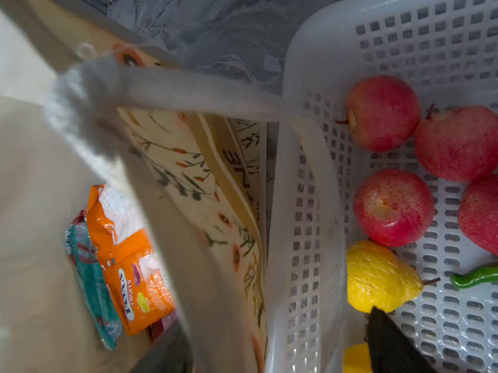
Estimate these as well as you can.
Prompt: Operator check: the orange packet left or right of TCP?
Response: left

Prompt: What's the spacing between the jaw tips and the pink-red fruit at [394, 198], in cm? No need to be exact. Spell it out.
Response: fourteen centimetres

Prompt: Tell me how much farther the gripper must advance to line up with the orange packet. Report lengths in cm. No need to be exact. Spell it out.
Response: eleven centimetres

